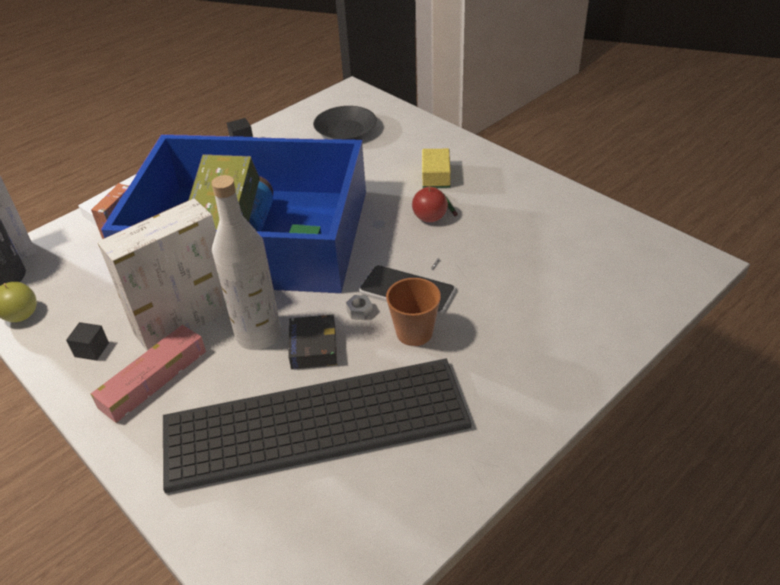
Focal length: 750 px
Operator: Checking: how far is the spot at pixel (368, 250) from my camera right now (cm)? Digits only.
Robot: 138
Operator: Give an estimate of the distance between the spot at pixel (377, 415) and the plate at (345, 122). In cm, please. Digits only.
Robot: 84
Operator: Distance of the box at (166, 272) from the lens (cm)? Digits only.
Robot: 116
Operator: How far does the camera sit from the plate at (345, 122) (cm)? Digits only.
Robot: 171
Operator: Let me know the depth of the spot at pixel (377, 415). In cm, please. Digits only.
Robot: 109
Operator: Distance of the spot at pixel (214, 283) from camera < 60 centimeters? Write 1 for yes and 0 for no.
Robot: 0
Operator: What's the distance from my viewpoint to the spot at pixel (258, 184) (cm)? Digits only.
Robot: 142
Operator: What is the distance between the camera and the spot at pixel (289, 476) (cm)? Digits only.
Robot: 104
